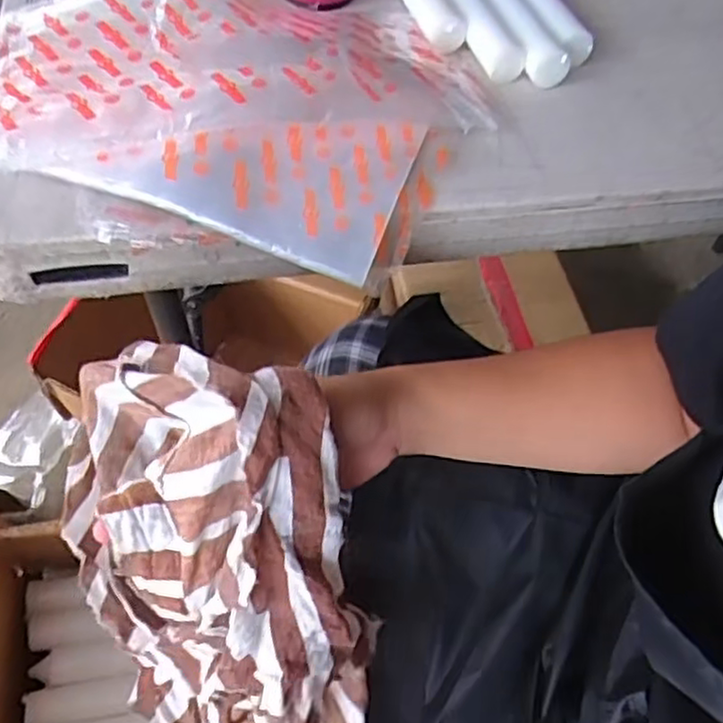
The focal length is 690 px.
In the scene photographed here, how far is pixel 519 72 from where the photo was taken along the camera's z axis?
0.503 m

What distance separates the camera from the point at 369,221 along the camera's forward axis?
422 millimetres

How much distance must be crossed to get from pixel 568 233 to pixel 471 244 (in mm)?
70

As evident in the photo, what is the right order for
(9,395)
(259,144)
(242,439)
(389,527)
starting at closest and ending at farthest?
(242,439)
(259,144)
(389,527)
(9,395)

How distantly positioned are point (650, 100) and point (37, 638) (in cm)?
64.6

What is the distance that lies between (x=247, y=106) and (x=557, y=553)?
35.1 cm

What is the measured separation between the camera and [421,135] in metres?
0.457

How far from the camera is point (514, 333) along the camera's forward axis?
3.229 ft

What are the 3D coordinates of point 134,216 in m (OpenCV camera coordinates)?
(-0.131, -0.085, 0.414)

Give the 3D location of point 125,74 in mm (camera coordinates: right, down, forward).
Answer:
(-148, -181, 450)

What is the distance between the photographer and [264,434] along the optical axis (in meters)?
0.293

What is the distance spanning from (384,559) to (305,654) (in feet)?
0.488

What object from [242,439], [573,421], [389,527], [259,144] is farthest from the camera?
[389,527]

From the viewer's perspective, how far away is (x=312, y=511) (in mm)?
323

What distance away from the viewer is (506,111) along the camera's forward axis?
485mm

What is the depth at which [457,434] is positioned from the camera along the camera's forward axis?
38.9cm

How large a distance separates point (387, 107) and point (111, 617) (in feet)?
1.153

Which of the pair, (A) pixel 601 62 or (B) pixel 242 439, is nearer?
(B) pixel 242 439

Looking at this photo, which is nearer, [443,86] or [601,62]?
[443,86]

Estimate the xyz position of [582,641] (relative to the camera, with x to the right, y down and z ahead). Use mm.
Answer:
(148, 186, 447)

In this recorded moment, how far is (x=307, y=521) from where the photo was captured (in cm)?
32.5

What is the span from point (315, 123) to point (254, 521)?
0.257 metres

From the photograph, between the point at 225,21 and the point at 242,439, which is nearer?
the point at 242,439
